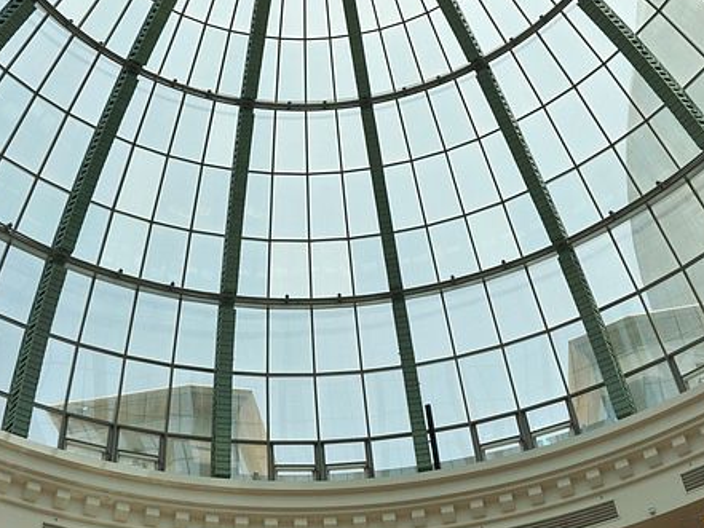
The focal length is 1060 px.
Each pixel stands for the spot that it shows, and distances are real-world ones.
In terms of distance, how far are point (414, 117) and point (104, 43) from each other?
824 cm

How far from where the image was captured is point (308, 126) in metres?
28.3

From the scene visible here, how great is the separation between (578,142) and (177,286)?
36.2ft

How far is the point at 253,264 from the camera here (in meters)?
28.6

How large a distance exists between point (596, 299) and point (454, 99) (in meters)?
6.29

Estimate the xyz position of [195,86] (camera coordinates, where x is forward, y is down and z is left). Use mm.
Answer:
(27188, -4595, 4057)

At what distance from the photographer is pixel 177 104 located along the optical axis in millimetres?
27199

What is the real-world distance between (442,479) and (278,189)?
8749 millimetres

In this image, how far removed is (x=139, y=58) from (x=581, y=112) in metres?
11.2

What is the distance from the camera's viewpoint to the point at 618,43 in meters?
25.2

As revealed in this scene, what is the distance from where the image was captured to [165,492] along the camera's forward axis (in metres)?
24.6

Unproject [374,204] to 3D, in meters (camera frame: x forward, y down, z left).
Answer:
(28.77, -1.61, -0.60)

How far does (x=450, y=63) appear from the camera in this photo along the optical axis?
90.0 feet

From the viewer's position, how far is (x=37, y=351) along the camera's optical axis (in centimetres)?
2509

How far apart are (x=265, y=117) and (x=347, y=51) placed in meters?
2.76

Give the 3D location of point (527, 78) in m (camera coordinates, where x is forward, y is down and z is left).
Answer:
(27.19, -4.77, -4.50)

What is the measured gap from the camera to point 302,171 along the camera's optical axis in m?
28.6

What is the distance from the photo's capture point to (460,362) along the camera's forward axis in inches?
1106
